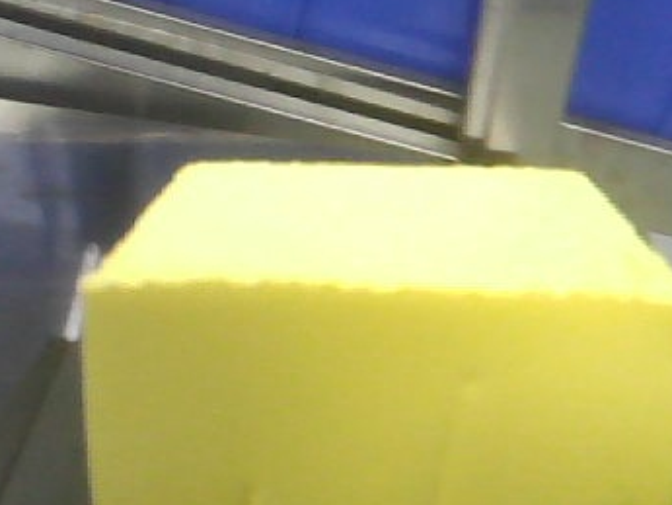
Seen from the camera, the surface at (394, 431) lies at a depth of 8.2 centimeters.
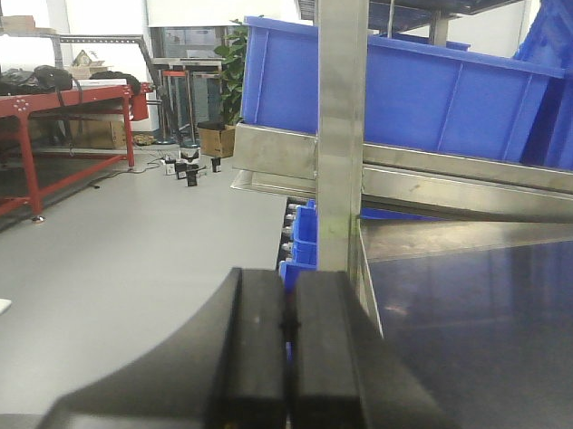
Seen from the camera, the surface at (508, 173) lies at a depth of 68.4 centimeters.
